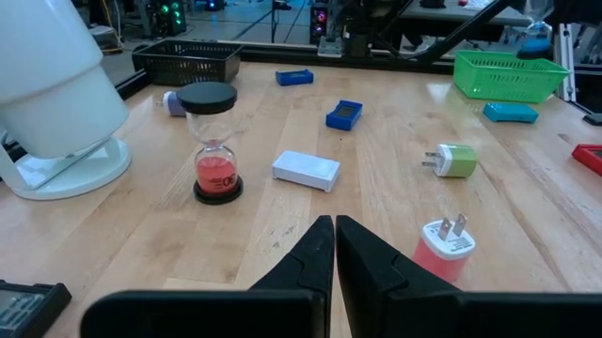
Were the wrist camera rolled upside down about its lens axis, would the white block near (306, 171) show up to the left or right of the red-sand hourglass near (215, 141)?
left

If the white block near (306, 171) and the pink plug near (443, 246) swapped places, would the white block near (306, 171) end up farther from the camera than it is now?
no

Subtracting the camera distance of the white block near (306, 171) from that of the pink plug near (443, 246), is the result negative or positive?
negative

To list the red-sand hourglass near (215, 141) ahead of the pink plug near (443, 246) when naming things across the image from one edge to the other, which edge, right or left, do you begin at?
left

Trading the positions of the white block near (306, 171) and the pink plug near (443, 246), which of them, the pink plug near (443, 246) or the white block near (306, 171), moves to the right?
the white block

